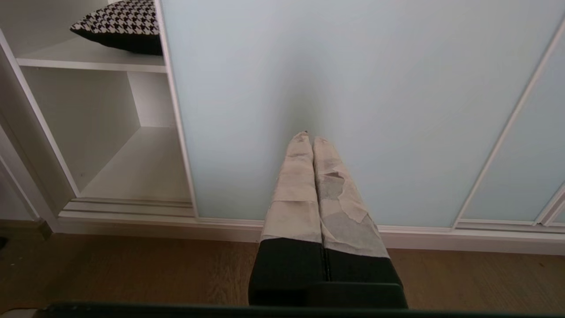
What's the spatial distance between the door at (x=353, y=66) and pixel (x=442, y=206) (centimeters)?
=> 51.8 cm
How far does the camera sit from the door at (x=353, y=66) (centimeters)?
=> 60.9 cm
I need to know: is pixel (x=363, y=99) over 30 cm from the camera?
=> yes
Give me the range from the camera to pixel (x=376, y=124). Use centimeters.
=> 68.8 cm
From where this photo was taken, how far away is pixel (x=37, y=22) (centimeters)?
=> 76.1 cm
